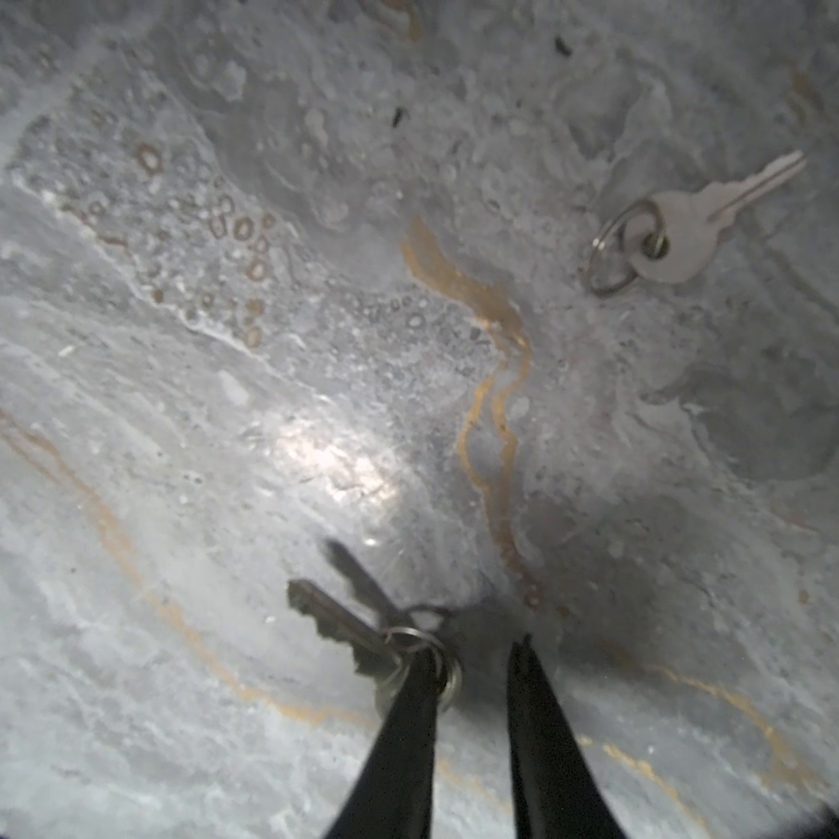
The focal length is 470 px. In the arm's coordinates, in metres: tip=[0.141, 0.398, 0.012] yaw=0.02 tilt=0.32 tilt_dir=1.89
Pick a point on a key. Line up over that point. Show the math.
Key: pixel (698, 217)
Where the gripper would land: (474, 657)
Offset right in the image ~ 0.040 m
Offset up in the image ~ 0.082 m
Image right, in the arm's axes = (cos(yaw), sin(yaw)) = (cos(0.02), sin(0.02)) = (1.000, 0.020)
Image up, in the arm's axes = (-sin(yaw), cos(yaw)) = (-0.020, 1.000)
Move = offset right * image right + offset up * image up = 0.040 * (1.000, 0.020) + 0.082 * (-0.020, 1.000) = (0.038, 0.083) m
Target = tip + move = (0.141, 0.398) + (0.038, 0.083) = (0.179, 0.481) m
Length of the move = sqrt(0.038**2 + 0.083**2) = 0.091 m
Lined up already (within 0.02 m)? 0.091 >= 0.02, so no
